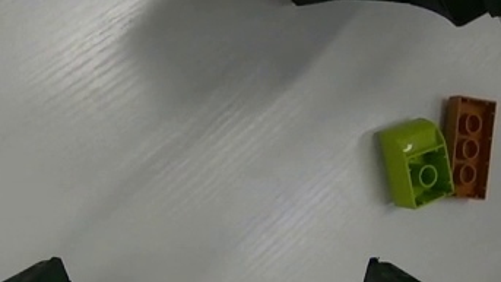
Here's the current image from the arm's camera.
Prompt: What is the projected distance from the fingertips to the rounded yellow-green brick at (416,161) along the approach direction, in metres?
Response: That'd be 0.158 metres.

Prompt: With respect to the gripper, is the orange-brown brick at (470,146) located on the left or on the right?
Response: My answer: right.

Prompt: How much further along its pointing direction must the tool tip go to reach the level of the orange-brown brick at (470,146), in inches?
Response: Still 7.1 inches.

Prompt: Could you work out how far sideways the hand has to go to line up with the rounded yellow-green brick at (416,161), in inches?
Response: About 4.5 inches right, I think.

